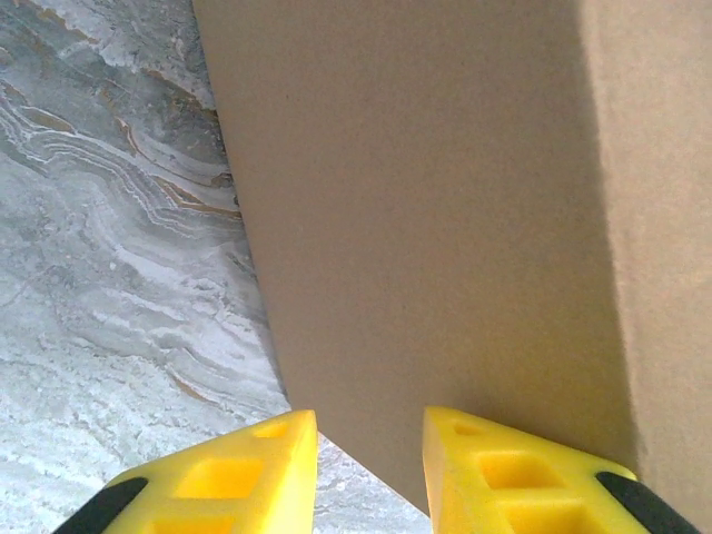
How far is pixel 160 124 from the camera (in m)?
0.179

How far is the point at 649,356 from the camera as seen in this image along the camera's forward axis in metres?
0.059

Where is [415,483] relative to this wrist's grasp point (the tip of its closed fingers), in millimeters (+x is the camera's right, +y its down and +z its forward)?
(14, 25, 27)

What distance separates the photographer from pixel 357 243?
11.2cm

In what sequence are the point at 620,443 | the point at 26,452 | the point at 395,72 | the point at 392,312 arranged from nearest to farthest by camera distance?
the point at 620,443 < the point at 395,72 < the point at 392,312 < the point at 26,452

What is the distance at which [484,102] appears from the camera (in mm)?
68

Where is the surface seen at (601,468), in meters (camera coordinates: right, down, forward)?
(0.035, 0.029, 0.063)

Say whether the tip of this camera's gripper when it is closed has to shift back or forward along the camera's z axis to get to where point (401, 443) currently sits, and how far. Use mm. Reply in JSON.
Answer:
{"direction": "forward", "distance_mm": 28}

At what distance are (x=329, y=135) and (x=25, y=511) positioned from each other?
0.170 m

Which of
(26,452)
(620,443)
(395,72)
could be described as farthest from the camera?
(26,452)

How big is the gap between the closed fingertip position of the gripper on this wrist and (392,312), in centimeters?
2.9

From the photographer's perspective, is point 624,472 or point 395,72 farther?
point 395,72

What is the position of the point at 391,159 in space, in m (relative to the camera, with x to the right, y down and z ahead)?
(0.006, -0.023, 0.091)

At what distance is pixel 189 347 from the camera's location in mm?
184

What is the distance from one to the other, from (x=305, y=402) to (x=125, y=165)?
0.398ft

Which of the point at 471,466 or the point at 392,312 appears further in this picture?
the point at 392,312

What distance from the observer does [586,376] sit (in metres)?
0.063

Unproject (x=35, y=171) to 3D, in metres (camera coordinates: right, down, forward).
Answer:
(-0.118, -0.035, 0.157)

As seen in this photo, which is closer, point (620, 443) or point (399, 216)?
point (620, 443)

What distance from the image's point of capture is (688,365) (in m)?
0.062

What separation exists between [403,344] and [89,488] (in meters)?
0.143

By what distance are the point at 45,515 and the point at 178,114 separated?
0.161 meters

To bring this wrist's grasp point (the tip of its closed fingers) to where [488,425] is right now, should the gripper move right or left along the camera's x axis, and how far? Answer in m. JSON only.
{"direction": "right", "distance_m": 0.022}

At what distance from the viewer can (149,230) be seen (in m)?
0.176

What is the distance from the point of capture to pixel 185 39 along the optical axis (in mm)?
184

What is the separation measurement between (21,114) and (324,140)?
0.122m

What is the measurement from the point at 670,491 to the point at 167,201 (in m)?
0.182
